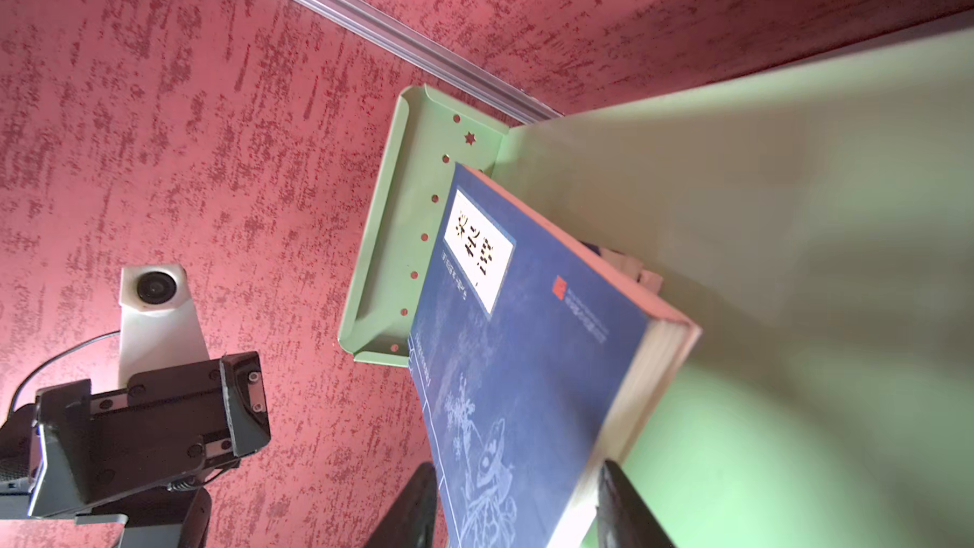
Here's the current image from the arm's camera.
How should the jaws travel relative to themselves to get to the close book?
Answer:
right by 11 millimeters, up by 18 millimeters, forward by 31 millimeters
